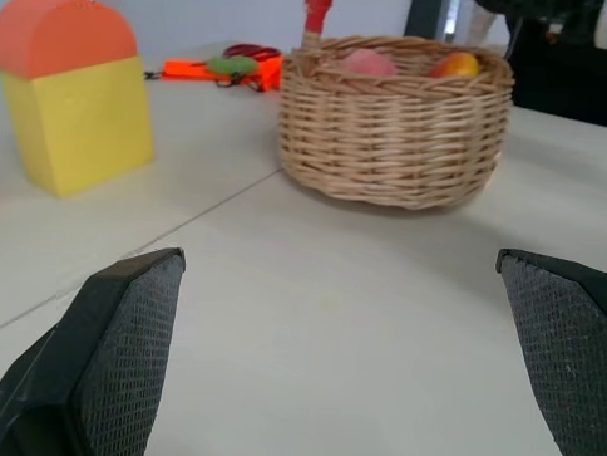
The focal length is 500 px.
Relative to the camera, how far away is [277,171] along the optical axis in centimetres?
44.9

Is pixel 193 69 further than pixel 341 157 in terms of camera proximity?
Yes

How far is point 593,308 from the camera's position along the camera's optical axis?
7.2 centimetres

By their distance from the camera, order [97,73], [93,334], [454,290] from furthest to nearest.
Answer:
[97,73], [454,290], [93,334]

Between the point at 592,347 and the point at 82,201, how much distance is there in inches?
15.49

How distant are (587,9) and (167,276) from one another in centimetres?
35.6

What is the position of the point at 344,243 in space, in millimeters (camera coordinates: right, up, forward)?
(29, -11, 350)

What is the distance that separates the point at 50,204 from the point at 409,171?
0.280 metres

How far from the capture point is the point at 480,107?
1.177 feet

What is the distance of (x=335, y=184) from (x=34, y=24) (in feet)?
0.810

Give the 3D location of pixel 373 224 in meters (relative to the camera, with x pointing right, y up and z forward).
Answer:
(0.052, 0.003, 0.371)

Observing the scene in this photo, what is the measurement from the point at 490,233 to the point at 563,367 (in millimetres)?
305

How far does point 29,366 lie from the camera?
2.43 inches

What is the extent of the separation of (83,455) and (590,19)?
1.267 feet

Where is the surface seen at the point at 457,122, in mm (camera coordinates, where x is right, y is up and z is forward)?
(109, 75, 355)

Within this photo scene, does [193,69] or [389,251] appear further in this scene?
[193,69]

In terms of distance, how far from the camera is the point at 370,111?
0.356 m

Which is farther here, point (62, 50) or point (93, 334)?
point (62, 50)

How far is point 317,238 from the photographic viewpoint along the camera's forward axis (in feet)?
1.160

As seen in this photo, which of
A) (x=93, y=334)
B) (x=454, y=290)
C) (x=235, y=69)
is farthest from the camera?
(x=235, y=69)

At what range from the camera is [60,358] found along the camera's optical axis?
62 millimetres

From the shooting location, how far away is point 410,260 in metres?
0.335

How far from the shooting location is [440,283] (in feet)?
1.033
